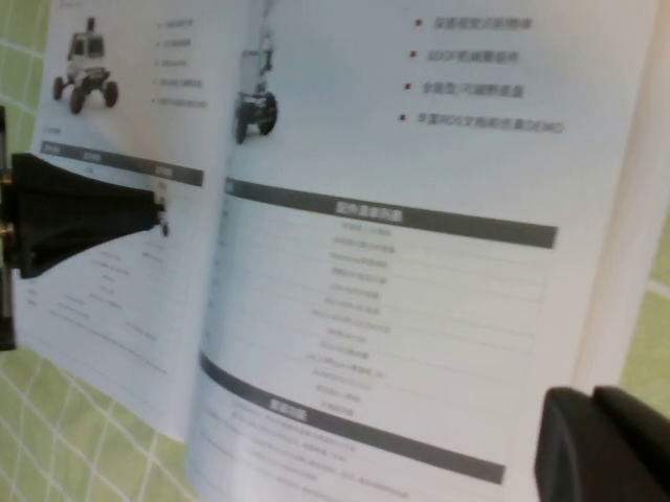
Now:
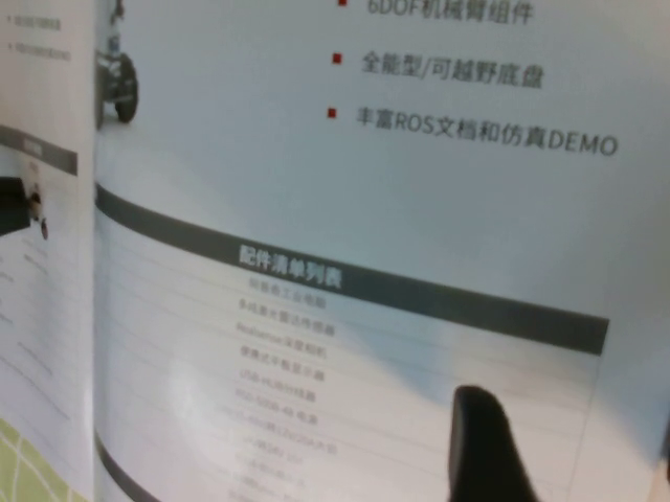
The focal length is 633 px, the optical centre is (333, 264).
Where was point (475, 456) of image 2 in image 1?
on the gripper
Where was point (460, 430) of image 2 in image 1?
on the gripper
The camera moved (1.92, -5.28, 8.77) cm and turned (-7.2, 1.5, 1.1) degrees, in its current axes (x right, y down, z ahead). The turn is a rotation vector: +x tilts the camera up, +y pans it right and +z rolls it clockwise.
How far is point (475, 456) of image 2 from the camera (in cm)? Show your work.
Match in image 1: it moves with the camera, so can't triangulate
Estimated depth ~ 8.9 cm
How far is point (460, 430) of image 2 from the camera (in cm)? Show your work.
Match in image 1: it moves with the camera, so can't triangulate
Estimated depth ~ 9.8 cm
